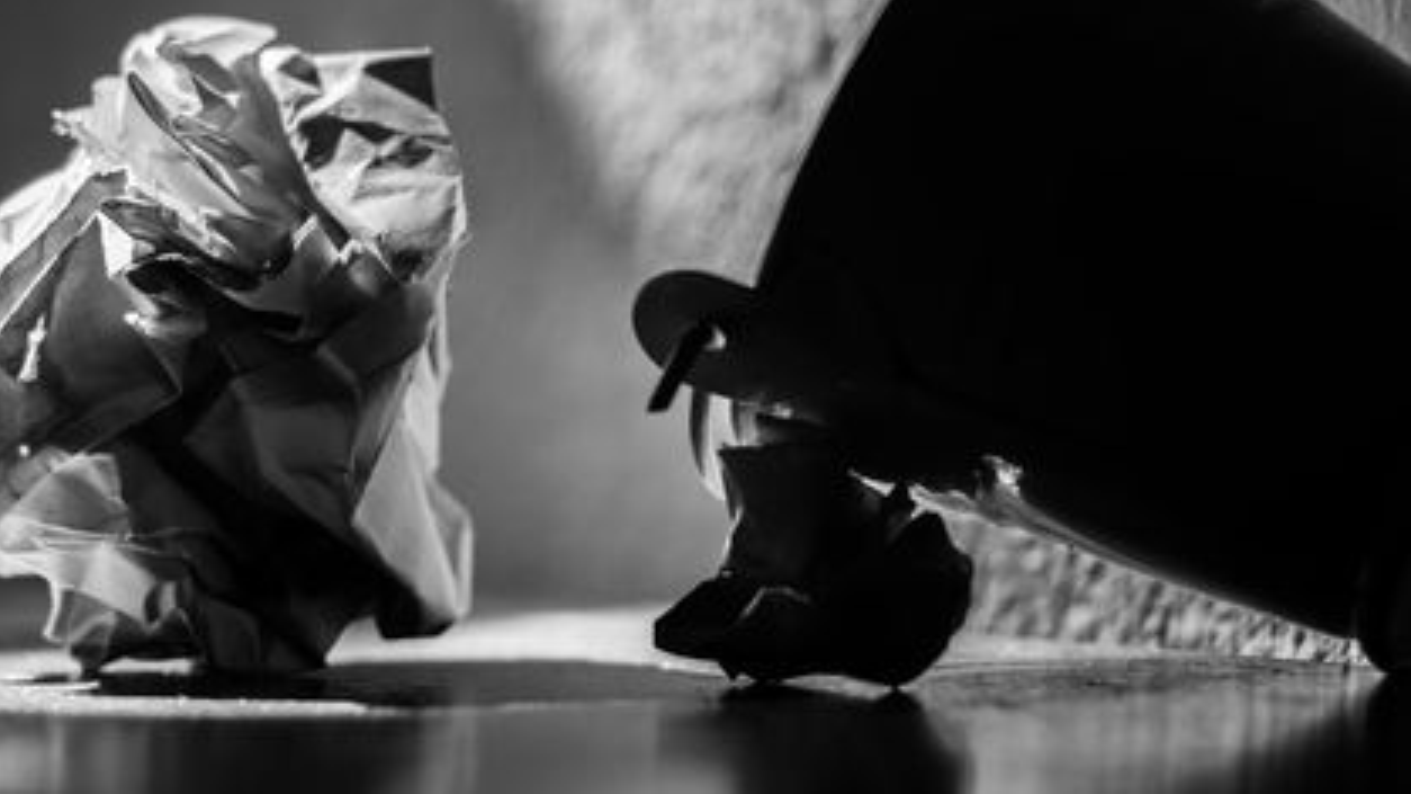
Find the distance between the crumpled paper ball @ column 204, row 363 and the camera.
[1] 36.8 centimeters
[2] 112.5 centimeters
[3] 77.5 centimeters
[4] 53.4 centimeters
1

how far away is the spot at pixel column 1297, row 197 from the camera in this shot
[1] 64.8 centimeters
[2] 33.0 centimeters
2

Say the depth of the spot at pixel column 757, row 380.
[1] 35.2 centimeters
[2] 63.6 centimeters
1

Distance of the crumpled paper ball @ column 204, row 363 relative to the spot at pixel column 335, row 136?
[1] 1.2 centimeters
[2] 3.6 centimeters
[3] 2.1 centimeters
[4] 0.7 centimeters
2

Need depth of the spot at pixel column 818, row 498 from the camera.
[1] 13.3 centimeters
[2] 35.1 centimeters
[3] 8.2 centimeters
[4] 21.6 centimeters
2

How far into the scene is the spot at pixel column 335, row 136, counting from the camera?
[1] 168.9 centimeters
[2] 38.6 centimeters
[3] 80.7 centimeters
2

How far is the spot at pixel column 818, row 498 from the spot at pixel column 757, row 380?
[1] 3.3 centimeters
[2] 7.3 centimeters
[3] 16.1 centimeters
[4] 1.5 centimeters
4

